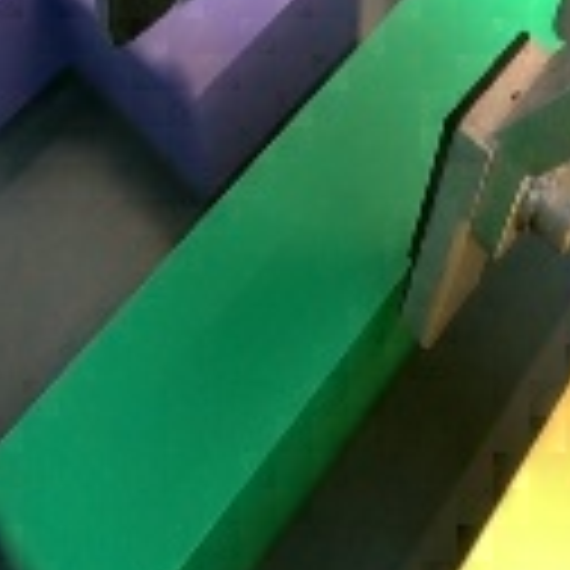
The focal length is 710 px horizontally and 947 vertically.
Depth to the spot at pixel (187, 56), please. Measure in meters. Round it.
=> 0.18 m
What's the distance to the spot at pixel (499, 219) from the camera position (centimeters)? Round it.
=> 11 cm
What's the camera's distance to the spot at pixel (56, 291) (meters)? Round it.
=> 0.18 m
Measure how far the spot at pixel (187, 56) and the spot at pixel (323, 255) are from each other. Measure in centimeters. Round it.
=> 6 cm
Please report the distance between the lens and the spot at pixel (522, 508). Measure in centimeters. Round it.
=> 10 cm
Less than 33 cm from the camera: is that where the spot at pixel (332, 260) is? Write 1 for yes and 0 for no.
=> 1
